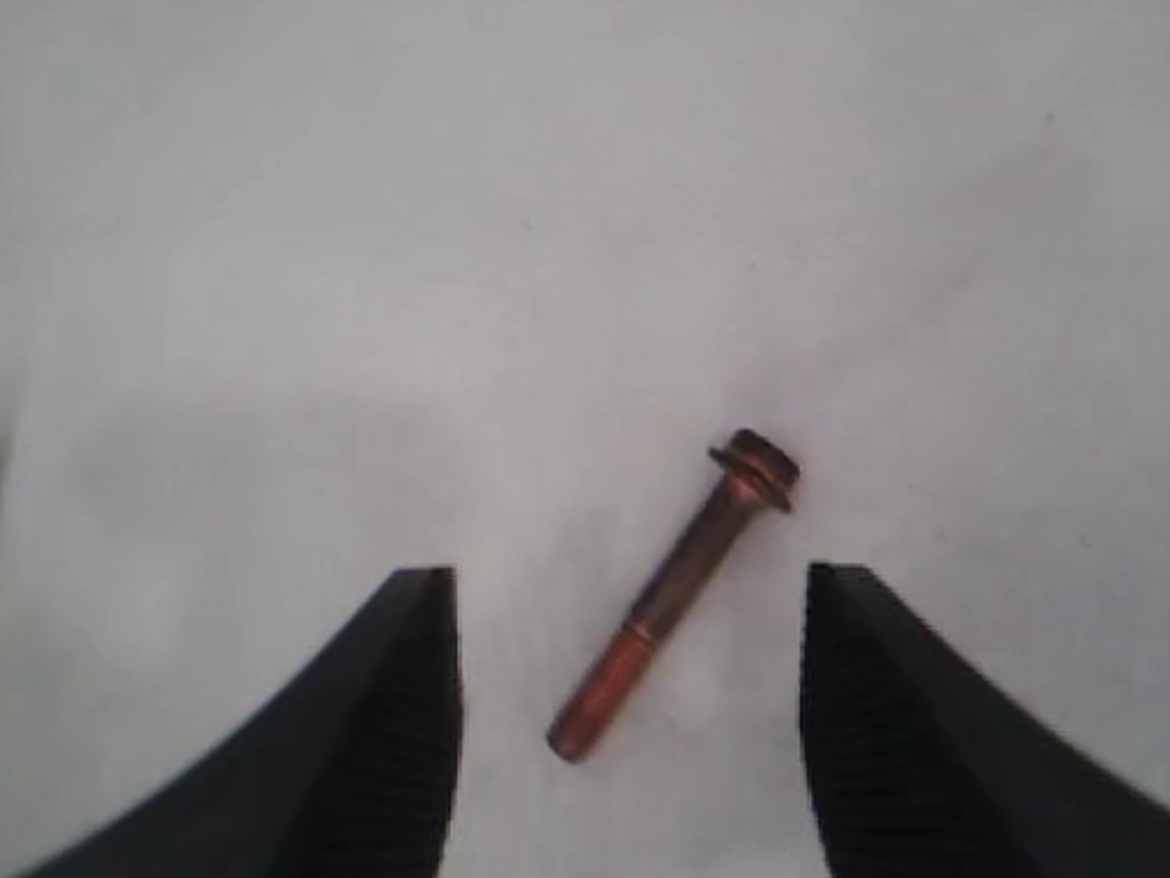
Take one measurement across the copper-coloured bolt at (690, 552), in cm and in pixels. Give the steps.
Real span ≈ 6.6 cm
Edge pixels: (555, 717), (778, 446)
Span in the image = sqrt((778 - 555)^2 + (717 - 446)^2) = 351 px
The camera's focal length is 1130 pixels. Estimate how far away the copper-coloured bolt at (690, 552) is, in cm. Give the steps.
Depth = focal length * real span / span in the image = 1130 * 6.6 / 351 = 21.2 cm
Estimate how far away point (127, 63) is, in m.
0.283
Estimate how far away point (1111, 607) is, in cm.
20.6
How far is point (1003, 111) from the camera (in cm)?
23.7
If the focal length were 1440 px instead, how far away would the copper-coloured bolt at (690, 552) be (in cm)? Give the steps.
Depth = focal length * real span / span in the image = 1440 * 6.6 / 351 = 27.1 cm
